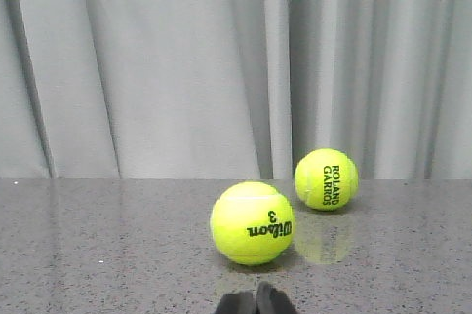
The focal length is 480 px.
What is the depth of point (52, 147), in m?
0.658
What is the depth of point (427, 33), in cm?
59.2
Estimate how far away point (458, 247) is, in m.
0.427
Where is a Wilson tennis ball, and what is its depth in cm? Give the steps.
Position in the image: (251, 223)
Opposite edges: (222, 194), (280, 252)
Apparent size = √((280 − 222)² + (252 − 194)²) = 82 px
True size ≈ 6.5 cm
Distance from the camera = focal length × true size ÷ apparent size = 480 × 6.5 ÷ 82 = 38.0 cm
